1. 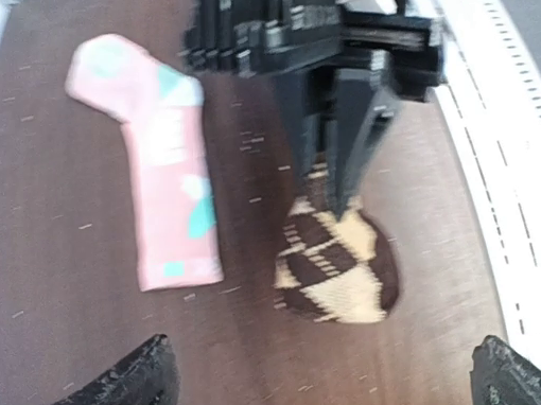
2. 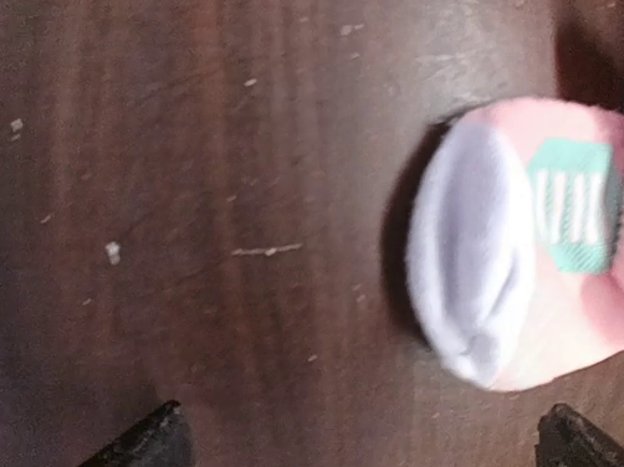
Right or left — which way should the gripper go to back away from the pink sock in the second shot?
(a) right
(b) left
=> (b)
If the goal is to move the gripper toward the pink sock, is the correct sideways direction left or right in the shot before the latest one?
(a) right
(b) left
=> (b)
